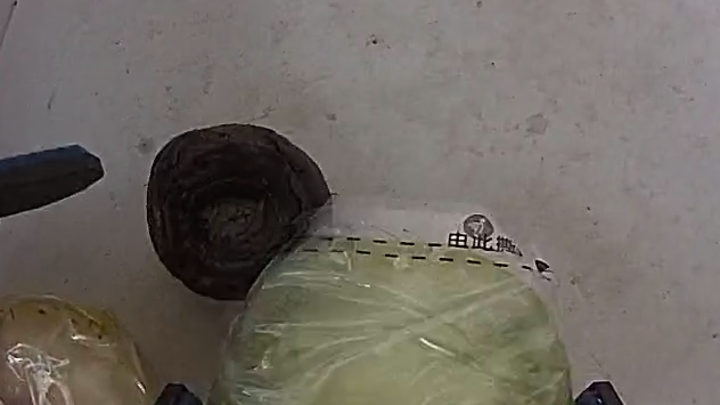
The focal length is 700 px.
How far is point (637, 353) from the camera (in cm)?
15.3
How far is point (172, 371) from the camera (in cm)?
15.4
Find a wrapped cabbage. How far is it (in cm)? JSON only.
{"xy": [395, 391], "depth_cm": 10.5}
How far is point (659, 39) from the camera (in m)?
0.17
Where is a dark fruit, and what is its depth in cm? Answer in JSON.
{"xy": [230, 215], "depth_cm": 13.8}
